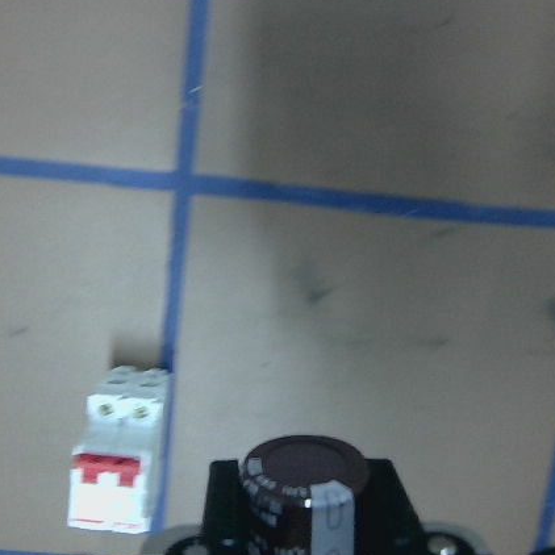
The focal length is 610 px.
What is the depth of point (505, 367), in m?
0.35
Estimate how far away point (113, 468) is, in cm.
28.7
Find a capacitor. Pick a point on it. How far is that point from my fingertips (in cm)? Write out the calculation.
Where the fingertips would meet: at (299, 496), depth ≈ 16.0 cm
Capacitor: at (303, 480), depth ≈ 13.2 cm
Ahead = object depth − fingertip depth = 13.2 − 16.0 = -2.8 cm
Right of the fingertips ≈ -0.1 cm
Down from the fingertips ≈ -1.4 cm
Straight-line distance = √(ahead² + right² + down²) = √((-2.8)² + (-0.1)² + (-1.4)²) = 3.1 cm
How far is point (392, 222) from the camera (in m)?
0.33
